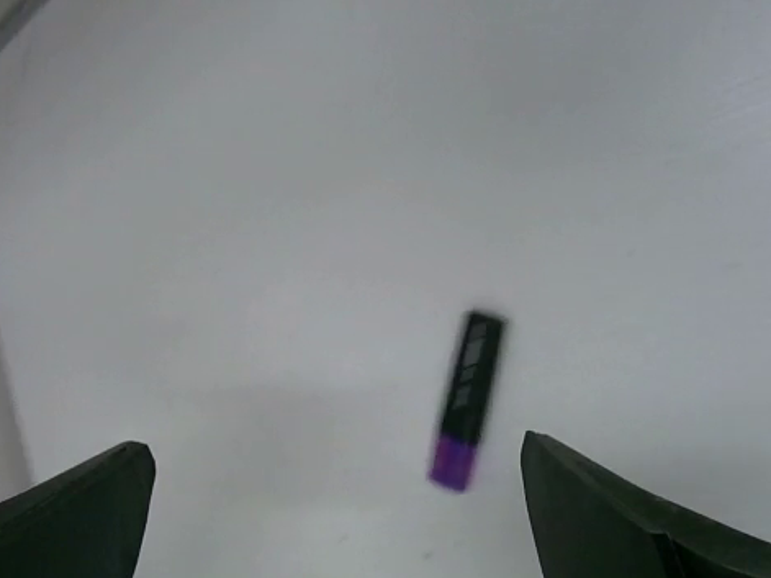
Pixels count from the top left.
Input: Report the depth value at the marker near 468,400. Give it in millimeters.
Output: Around 360 mm.
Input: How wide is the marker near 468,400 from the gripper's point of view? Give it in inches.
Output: Something like 0.9 in.
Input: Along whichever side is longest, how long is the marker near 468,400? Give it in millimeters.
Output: I make the marker near 468,400 about 104 mm.
